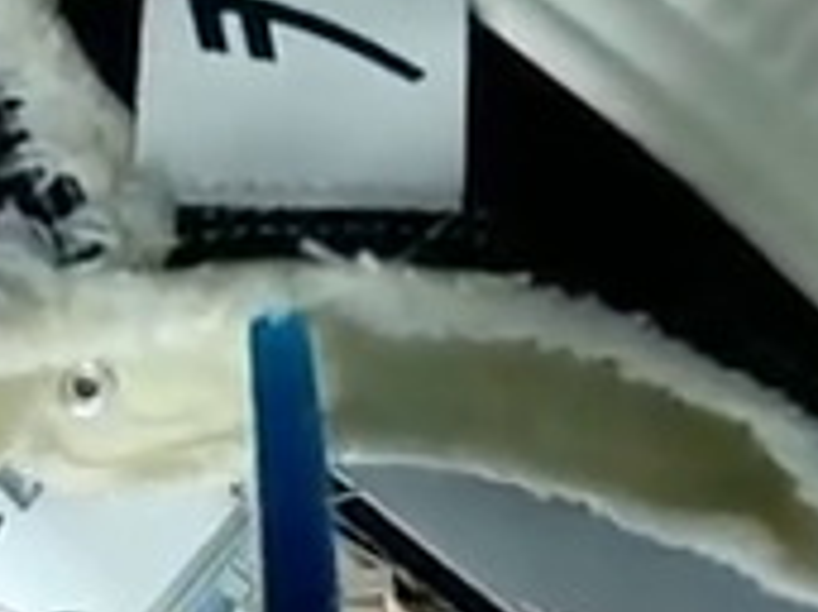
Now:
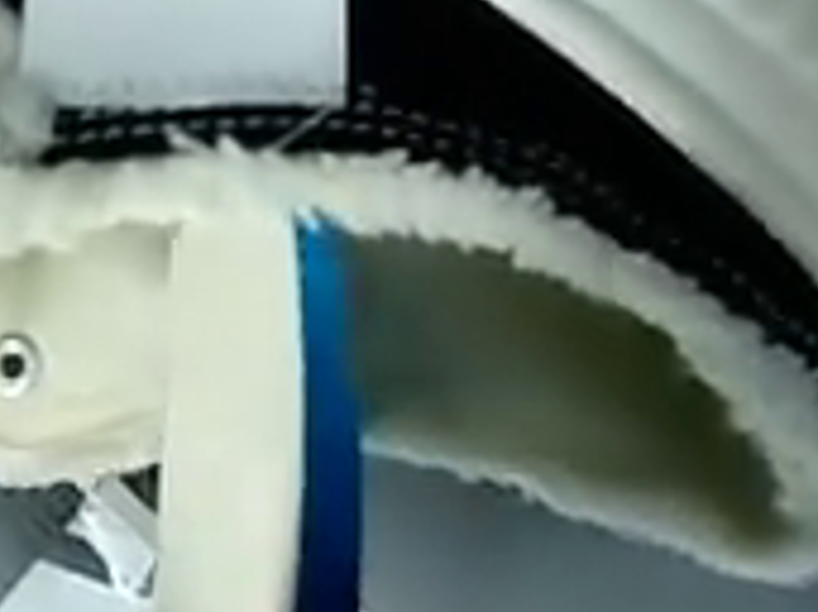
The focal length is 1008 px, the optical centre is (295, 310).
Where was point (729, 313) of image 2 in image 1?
[807, 416]
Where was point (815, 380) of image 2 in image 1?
out of view
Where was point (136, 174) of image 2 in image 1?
[265, 280]
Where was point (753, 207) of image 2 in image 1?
out of view
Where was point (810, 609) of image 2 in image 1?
out of view
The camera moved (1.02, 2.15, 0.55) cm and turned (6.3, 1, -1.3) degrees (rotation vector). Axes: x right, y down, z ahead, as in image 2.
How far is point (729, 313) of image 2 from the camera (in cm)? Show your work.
Same point in image 1: (807, 416)
Lens distortion: too large to triangulate
Depth ≈ 8.8 cm
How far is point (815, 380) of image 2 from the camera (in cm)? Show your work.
Same point in image 1: out of view, so can't triangulate
Depth ≈ 8.9 cm
